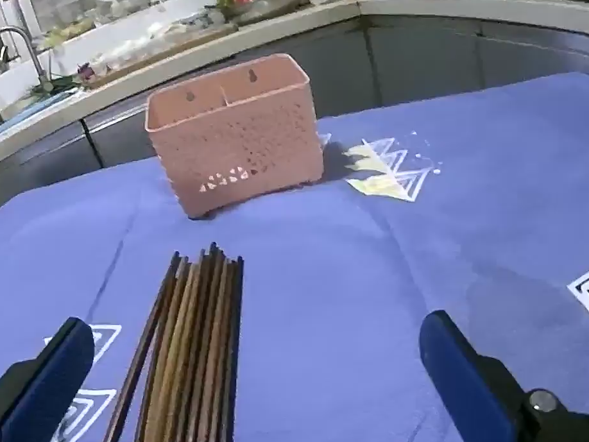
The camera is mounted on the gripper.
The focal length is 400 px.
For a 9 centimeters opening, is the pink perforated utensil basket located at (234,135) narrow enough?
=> no
